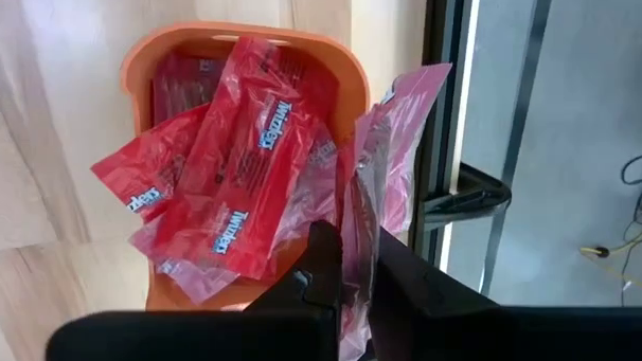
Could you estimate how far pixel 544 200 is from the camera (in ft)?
5.547

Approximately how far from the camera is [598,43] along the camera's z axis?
1.454m

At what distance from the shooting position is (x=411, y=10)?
218 millimetres

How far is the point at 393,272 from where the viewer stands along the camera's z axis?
7.2 centimetres

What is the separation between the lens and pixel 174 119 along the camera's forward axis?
0.491 feet

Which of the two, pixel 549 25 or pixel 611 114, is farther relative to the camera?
pixel 611 114

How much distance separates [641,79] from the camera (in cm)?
162.8

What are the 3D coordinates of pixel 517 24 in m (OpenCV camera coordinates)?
(0.740, -0.586, 1.278)

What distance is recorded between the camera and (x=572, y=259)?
1.965m

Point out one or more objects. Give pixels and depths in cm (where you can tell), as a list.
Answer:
- red wrapped candy (385, 162)
- red candies (236, 162): 16.4 cm

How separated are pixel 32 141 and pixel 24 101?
20mm

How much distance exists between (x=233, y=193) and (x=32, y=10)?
0.402 ft

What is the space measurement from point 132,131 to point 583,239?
239.5cm

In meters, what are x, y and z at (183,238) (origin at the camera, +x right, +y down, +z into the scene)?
(-0.066, 0.028, 0.167)

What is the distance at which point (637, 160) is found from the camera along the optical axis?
1.852m

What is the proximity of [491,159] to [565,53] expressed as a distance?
0.525 metres

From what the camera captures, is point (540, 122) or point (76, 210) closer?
point (76, 210)

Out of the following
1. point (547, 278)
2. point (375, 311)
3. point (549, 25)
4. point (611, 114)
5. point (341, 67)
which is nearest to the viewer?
point (375, 311)
